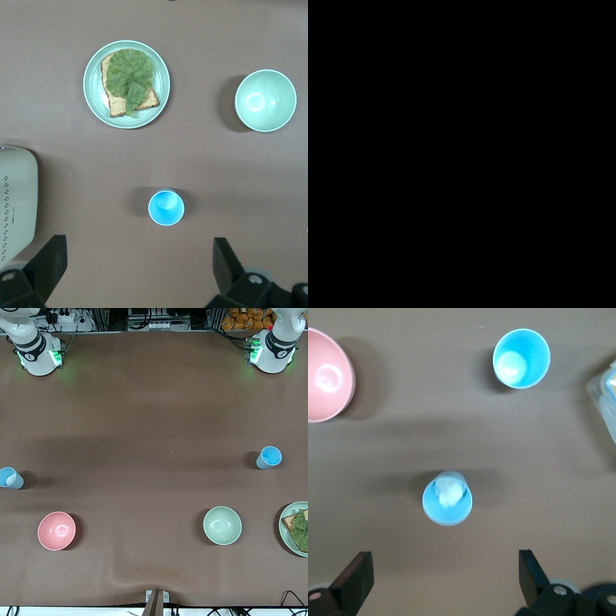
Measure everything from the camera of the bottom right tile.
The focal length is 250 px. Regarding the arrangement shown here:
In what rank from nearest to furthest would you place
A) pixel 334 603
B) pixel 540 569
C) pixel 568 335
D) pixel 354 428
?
pixel 334 603
pixel 540 569
pixel 568 335
pixel 354 428

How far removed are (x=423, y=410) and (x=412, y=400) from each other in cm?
2.5

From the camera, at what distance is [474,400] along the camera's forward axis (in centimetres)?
42.3

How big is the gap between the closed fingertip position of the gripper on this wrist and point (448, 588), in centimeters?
39.7

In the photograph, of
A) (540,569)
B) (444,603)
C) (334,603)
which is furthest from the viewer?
(444,603)

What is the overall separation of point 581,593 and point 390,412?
514 millimetres

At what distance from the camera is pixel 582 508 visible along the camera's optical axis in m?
0.461

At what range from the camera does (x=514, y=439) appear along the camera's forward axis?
43.6 centimetres

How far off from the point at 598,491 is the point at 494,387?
0.881 ft

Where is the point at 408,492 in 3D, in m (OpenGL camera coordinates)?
(-0.100, -0.057, -0.462)

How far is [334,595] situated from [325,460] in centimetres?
39.7

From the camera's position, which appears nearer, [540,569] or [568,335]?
[540,569]

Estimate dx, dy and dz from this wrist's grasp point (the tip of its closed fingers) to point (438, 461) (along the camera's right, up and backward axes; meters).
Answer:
(-0.033, 0.062, -0.284)

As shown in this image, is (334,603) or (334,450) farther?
(334,450)

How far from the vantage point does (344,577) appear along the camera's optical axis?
0.118 metres

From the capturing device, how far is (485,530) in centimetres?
47.5

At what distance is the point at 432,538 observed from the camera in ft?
1.580

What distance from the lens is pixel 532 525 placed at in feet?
1.545

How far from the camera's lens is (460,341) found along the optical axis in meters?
0.403

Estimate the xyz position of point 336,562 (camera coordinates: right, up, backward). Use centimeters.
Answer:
(-25.4, -20.3, -49.8)

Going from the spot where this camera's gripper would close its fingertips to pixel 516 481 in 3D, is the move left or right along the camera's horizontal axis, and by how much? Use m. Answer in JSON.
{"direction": "right", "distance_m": 0.110}

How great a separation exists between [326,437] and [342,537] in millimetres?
199

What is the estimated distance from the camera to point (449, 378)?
416 mm

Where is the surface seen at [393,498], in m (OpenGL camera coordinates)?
(-0.129, -0.069, -0.465)

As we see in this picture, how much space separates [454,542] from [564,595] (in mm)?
401

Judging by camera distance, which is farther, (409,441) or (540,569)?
(409,441)

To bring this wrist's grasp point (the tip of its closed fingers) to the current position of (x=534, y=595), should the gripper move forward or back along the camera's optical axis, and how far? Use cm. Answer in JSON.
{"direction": "back", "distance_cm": 5.0}
